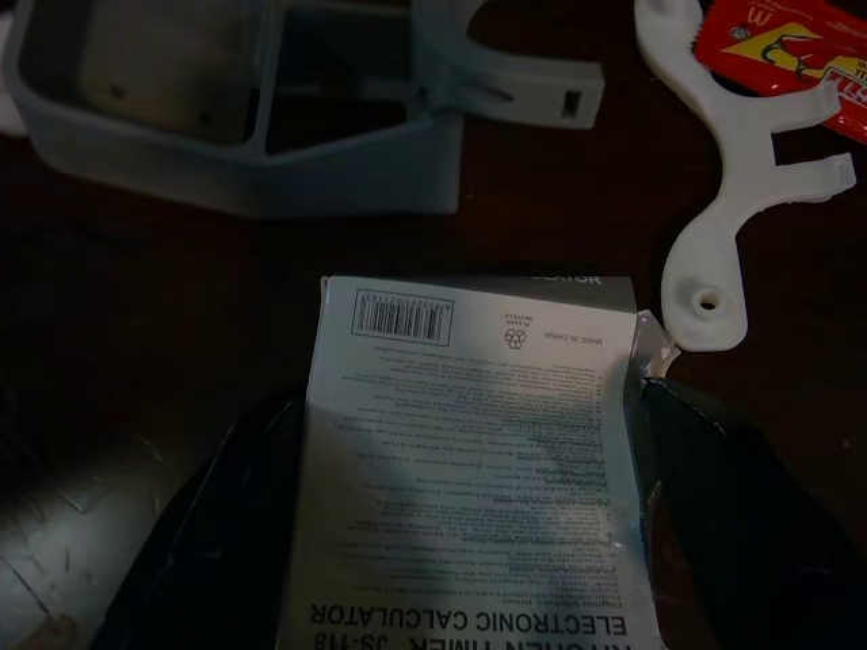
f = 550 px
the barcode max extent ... 2 cm
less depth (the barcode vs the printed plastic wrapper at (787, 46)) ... the barcode
